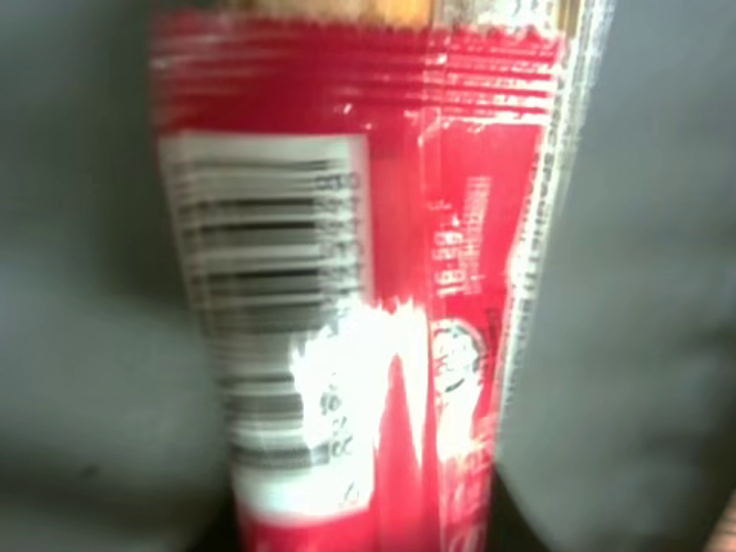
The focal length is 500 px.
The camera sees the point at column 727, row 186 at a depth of 143 mm.
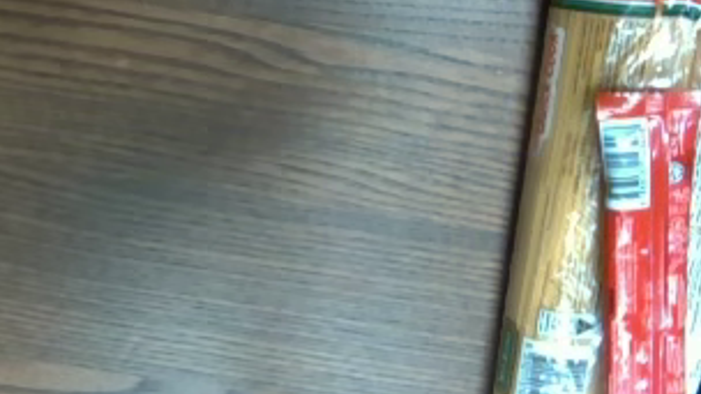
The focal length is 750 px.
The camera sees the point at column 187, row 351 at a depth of 328 mm.
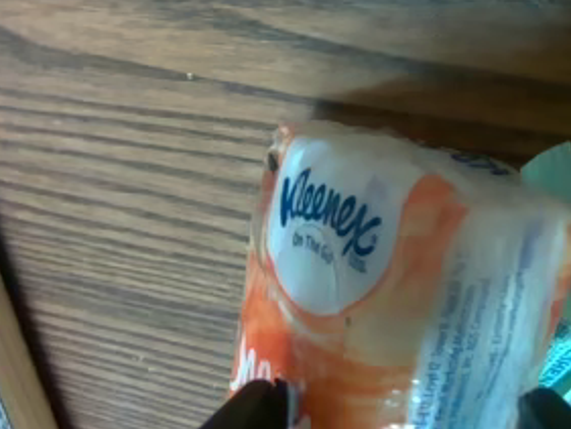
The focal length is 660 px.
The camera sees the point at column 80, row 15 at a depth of 145 mm.
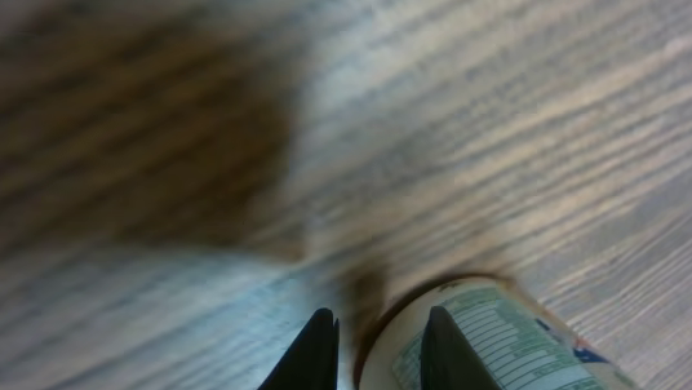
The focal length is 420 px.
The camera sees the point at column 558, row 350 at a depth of 100 mm.
